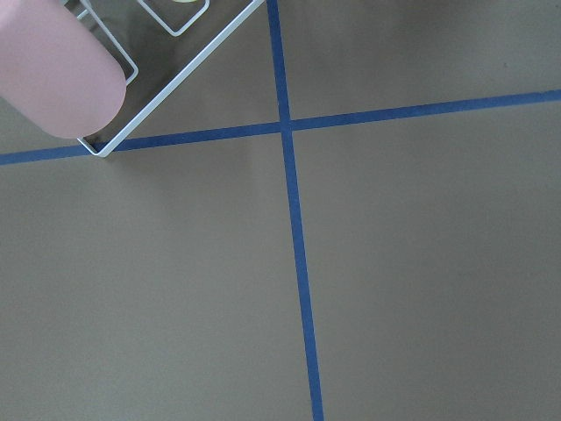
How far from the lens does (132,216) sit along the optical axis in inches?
14.95

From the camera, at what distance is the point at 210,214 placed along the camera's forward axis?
1.242 ft

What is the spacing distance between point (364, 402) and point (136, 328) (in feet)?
0.73

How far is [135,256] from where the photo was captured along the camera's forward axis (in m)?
0.38

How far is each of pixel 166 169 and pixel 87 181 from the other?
75mm

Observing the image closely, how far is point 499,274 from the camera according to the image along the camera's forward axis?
1.226ft

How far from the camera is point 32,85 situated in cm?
25.9

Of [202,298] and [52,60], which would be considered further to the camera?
[202,298]

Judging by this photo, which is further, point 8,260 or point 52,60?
point 8,260

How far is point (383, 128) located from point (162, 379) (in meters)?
0.31

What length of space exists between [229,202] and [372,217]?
0.438 ft

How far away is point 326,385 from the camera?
0.38 meters

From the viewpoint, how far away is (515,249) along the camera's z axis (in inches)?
14.70

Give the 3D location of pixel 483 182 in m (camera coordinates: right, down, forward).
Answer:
(0.186, -0.028, 0.374)

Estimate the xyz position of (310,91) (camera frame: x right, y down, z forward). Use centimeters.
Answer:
(2.7, -11.2, 37.6)

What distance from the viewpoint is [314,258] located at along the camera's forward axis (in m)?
0.38

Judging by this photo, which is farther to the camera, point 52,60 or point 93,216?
point 93,216

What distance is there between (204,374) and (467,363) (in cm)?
24.3

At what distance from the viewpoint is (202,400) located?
379 mm

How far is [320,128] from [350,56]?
7.2cm

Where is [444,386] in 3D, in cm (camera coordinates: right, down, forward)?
(15.1, 16.0, 37.5)
